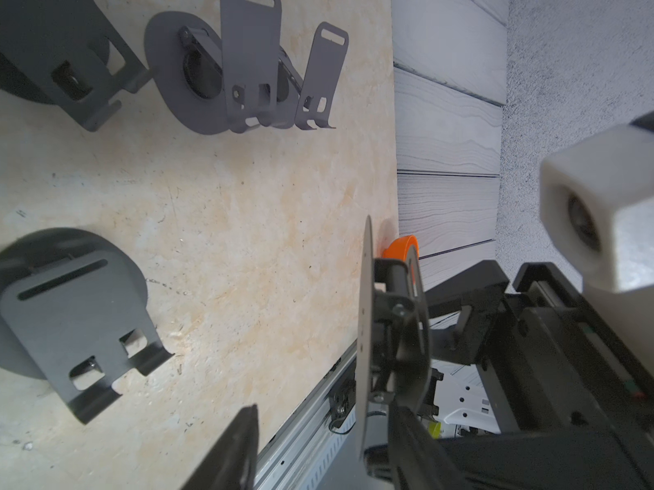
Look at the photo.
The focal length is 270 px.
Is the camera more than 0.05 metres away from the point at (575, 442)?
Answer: yes
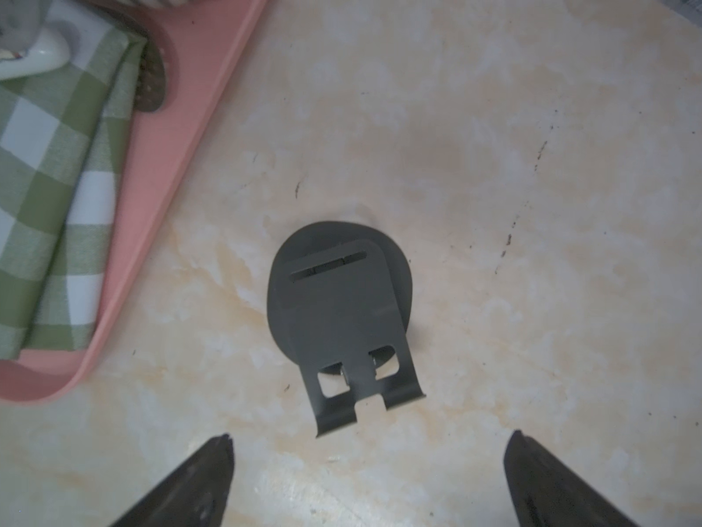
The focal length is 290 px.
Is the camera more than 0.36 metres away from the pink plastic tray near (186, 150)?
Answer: no
